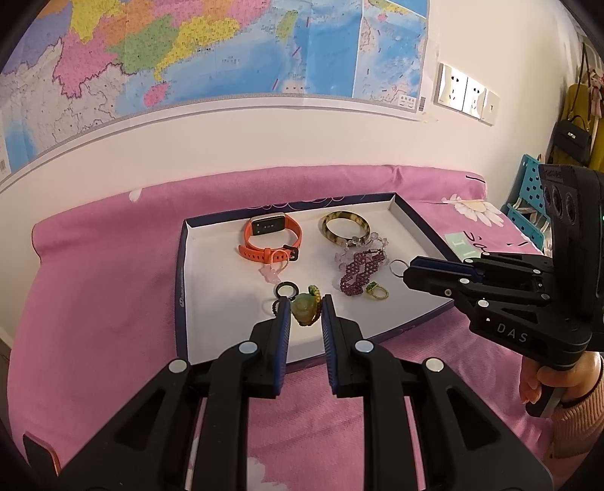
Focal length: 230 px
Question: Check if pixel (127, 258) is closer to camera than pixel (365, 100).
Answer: yes

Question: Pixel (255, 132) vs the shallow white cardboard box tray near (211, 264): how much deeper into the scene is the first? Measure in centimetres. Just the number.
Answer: 5.6

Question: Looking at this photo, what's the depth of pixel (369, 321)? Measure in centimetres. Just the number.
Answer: 20.4

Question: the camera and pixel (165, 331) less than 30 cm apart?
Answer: yes

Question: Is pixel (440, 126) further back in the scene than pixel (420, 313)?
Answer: yes

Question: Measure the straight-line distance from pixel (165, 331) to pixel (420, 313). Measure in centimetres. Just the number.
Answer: 25.1

